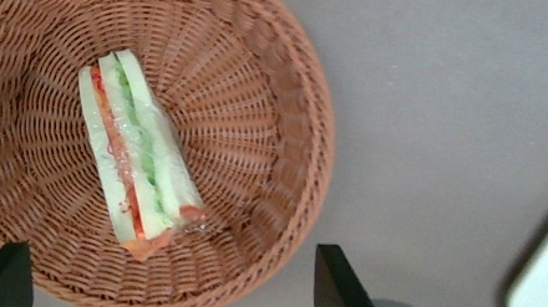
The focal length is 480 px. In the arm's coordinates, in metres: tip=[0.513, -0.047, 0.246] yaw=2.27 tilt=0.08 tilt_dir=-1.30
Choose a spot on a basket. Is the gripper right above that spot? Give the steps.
Basket: pixel (237, 91)
Spot straight below the gripper: (216, 124)
Error right in the image ≈ 0.017 m
Error up in the image ≈ 0.026 m
Image right, in the arm's axes = (cos(yaw), sin(yaw)) = (cos(2.27), sin(2.27)) = (-0.644, 0.765)
Image up, in the arm's axes = (-sin(yaw), cos(yaw)) = (-0.765, -0.644)
Move = error right × image right + error up × image up = 0.017 × (-0.644, 0.765) + 0.026 × (-0.765, -0.644) = (-0.031, -0.004) m
New position = tip + move = (0.513, -0.047) + (-0.031, -0.004) = (0.482, -0.051) m
Length of the move = √((-0.031)² + (-0.004)²) = 0.031 m
Lined up (within 0.02 m)? 0.031 ≥ 0.02, so no
